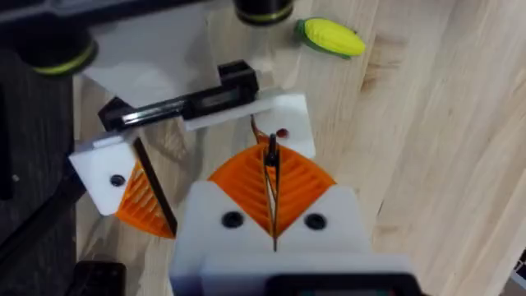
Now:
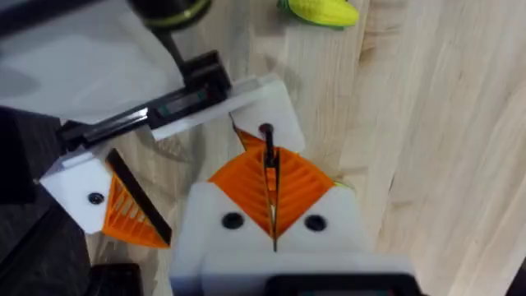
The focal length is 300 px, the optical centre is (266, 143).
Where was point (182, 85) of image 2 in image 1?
[219, 84]
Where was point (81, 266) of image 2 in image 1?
[49, 273]
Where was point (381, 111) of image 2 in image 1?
[377, 137]
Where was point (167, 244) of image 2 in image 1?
[173, 235]
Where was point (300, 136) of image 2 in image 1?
[311, 143]
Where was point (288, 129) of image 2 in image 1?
[302, 136]
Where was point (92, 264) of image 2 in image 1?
[78, 260]
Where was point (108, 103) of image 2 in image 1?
[157, 89]
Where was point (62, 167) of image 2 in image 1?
[92, 147]
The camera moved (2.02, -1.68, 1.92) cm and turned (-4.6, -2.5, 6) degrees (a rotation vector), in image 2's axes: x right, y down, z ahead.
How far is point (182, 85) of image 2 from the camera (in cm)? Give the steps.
In image 1: (219, 84)
Lens distortion: small
Without the rotation = (219, 84) rotated by (4.6, 2.5, -6) degrees = (224, 64)
Parallax in x = 224 - 182 = 42 px
Pixels from centre = 224 - 266 = -42 px
Depth = (focal length × move right - pixels from centre × move ahead) / parallax = (300 × 2.02 - (-42) × 1.92) / 42 = (606 - (-80.64)) / 42 = 686.64 / 42 = 16.3 cm
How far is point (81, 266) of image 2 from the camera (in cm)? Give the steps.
In image 1: (49, 273)
Lens distortion: small
Without the rotation = (49, 273) rotated by (4.6, 2.5, -6) degrees = (87, 262)
Parallax in x = 87 - 81 = 6 px, too small to triangulate
Depth by eye ≈ 154.3 cm
